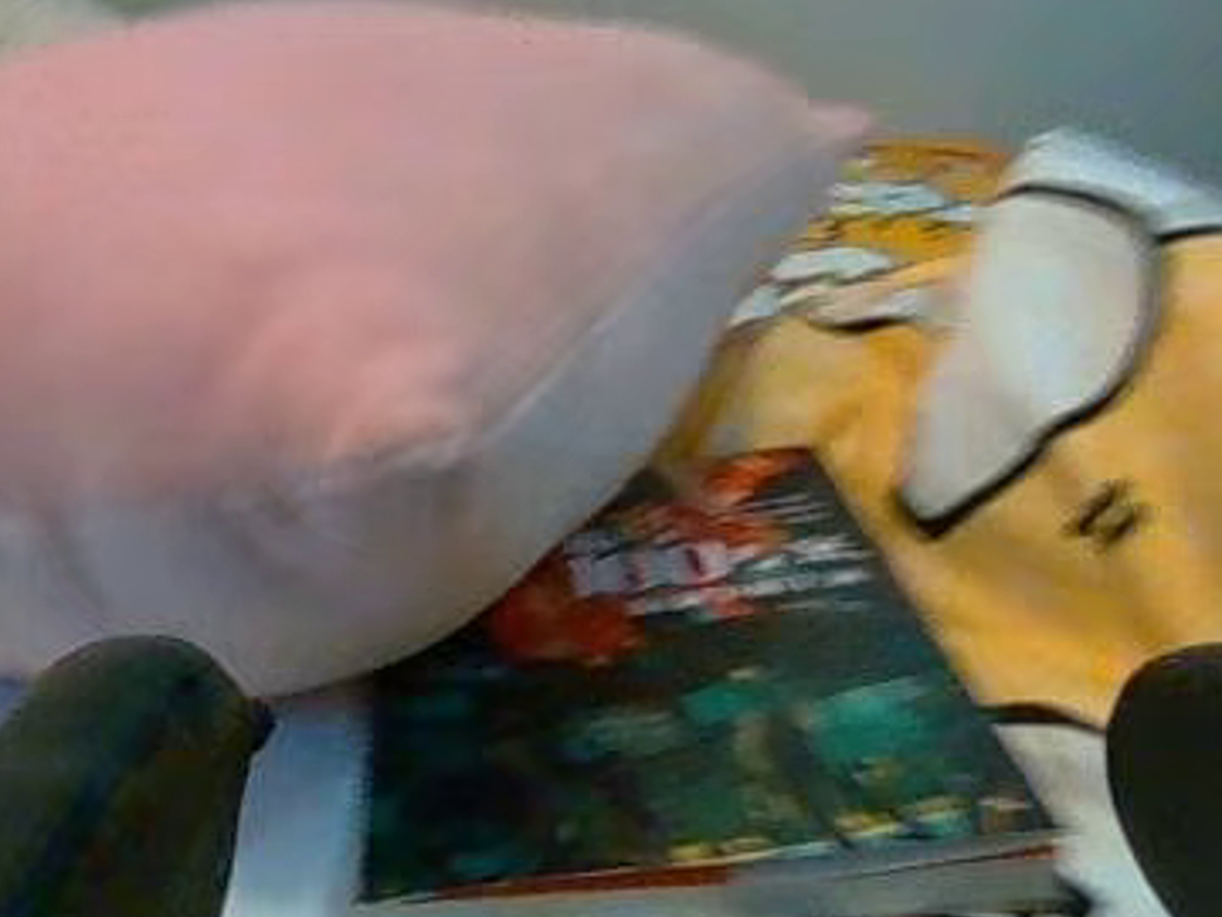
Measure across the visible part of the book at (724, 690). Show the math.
Actual size ≈ 13.4 cm
Edges: (373, 716), (955, 674)
Size in pixels = √((955 - 373)² + (716 - 674)²) = 584 px
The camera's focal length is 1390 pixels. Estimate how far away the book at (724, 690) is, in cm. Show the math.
Depth = focal length × actual size / size in pixels = 1390 × 13.4 / 584 = 31.9 cm
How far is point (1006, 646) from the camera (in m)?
0.351
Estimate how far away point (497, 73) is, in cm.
35.3
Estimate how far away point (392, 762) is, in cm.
30.3
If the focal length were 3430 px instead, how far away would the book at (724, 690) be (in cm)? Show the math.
Depth = focal length × actual size / size in pixels = 3430 × 13.4 / 584 = 78.7 cm
